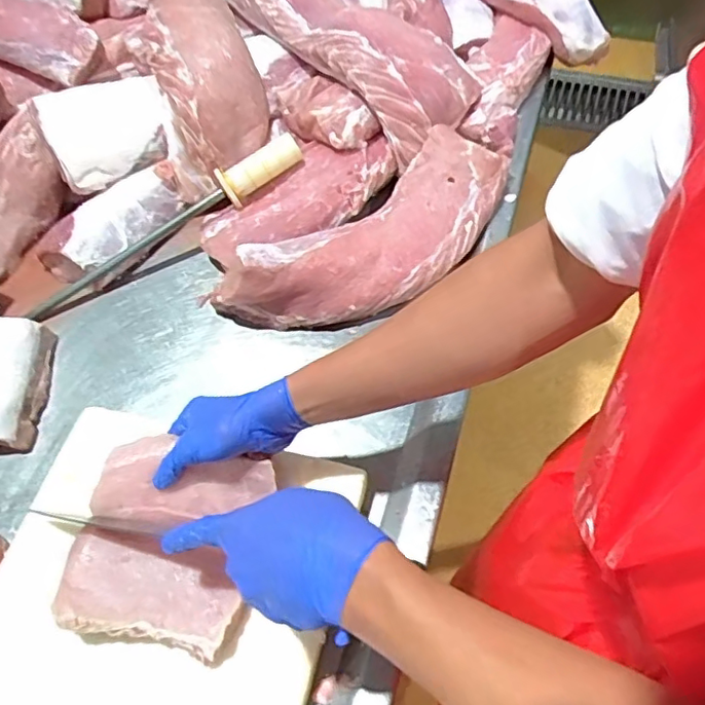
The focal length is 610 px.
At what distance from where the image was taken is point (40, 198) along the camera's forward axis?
2.575ft

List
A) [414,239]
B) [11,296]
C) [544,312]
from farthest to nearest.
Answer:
[11,296]
[414,239]
[544,312]

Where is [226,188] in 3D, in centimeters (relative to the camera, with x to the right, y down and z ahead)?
(-15.0, -19.6, 72.8)

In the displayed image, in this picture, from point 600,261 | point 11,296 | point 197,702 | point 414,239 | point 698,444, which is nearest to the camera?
point 698,444

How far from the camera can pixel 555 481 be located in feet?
1.581

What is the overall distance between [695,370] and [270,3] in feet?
2.360

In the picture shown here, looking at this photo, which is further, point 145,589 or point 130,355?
point 130,355

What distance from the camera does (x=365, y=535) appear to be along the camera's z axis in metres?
0.350

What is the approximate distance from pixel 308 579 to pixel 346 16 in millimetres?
676

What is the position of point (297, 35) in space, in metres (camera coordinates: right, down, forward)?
(-0.068, -0.392, 0.754)

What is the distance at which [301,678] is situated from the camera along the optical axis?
0.484 m

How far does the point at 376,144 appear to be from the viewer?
75.1cm

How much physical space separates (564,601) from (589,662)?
15.1cm

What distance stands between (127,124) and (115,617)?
0.563 m

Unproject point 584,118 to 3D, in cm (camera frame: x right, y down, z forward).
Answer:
(69.1, -69.7, 181.9)

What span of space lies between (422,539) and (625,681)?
286mm

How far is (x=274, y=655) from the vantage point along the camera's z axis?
49.3 cm

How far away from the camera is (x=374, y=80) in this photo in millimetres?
723

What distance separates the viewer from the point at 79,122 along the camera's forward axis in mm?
757

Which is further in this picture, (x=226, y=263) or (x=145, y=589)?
(x=226, y=263)

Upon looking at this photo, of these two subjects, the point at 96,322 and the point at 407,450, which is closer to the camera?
the point at 407,450

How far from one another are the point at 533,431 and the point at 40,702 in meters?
1.156

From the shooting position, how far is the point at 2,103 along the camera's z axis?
788 mm
